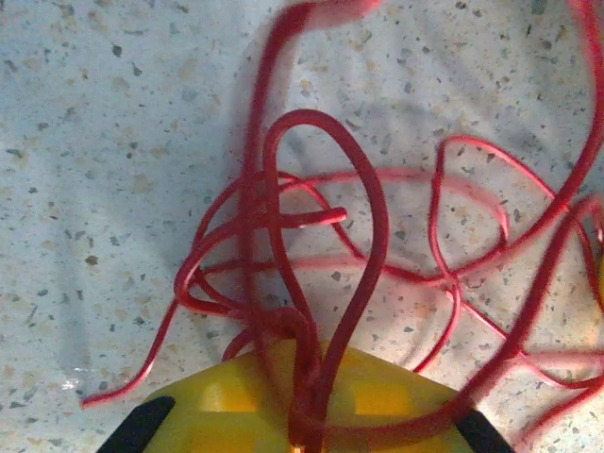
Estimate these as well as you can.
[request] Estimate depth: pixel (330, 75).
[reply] around 8.6 centimeters
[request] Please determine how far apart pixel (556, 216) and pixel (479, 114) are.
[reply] around 3.9 centimeters
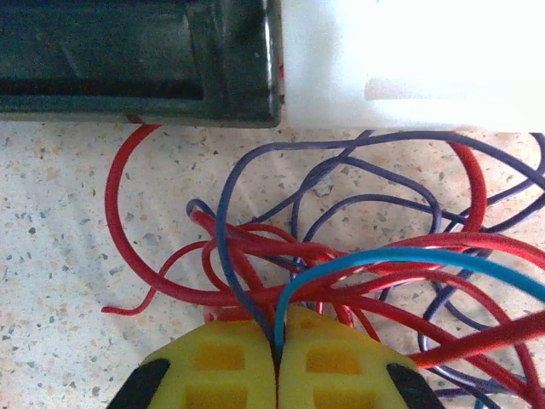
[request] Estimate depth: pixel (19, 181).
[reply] around 11.2 centimeters
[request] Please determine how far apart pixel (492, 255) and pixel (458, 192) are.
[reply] around 2.0 centimeters
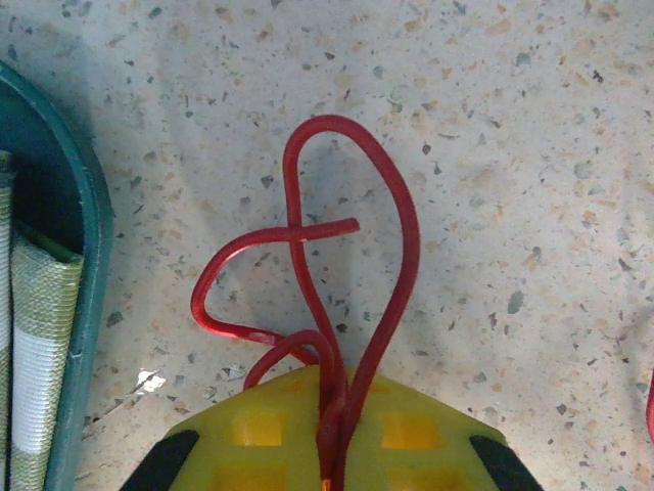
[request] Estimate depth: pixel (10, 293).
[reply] around 7.8 centimeters
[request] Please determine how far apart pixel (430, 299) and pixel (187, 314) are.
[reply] around 5.8 centimeters
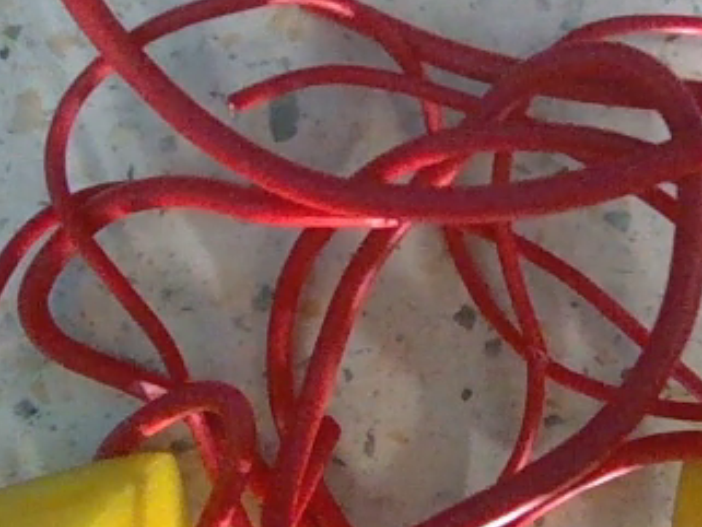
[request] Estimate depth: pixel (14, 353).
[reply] around 9.5 centimeters
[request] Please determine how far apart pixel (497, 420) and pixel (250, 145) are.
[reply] around 4.4 centimeters
